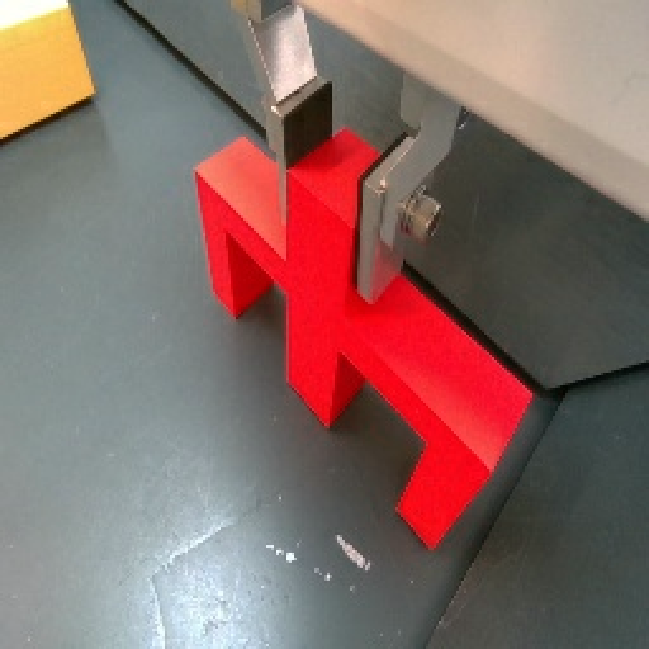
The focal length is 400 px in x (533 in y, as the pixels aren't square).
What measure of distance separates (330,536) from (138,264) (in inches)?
6.51

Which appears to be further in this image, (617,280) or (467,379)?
(617,280)

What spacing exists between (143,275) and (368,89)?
6.62 inches

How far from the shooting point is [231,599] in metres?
0.16

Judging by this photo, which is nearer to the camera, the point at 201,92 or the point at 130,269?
the point at 130,269

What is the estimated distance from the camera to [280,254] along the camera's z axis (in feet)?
0.53

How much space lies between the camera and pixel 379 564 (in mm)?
175

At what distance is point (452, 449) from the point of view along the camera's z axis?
132 millimetres

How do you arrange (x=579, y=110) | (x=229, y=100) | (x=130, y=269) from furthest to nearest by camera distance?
(x=229, y=100)
(x=130, y=269)
(x=579, y=110)

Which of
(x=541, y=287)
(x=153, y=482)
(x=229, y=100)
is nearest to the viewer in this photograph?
(x=153, y=482)

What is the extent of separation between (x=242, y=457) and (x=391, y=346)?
0.300 feet

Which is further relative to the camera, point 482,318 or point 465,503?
point 482,318

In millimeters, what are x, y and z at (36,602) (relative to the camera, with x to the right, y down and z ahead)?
(-113, 84, 159)

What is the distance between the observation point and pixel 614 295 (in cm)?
19.7

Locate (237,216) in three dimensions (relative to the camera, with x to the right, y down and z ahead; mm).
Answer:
(-35, -35, 173)

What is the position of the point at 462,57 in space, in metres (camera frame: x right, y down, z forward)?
(0.027, -0.037, 0.072)

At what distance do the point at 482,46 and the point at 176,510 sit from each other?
175mm

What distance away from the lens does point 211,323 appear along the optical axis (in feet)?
0.74

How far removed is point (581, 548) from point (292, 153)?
6.15 inches

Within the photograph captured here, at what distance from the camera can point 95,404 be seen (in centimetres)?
19.9

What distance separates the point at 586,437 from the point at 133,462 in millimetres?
216

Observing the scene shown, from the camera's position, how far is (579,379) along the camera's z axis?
0.21m

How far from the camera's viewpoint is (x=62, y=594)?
0.16 m
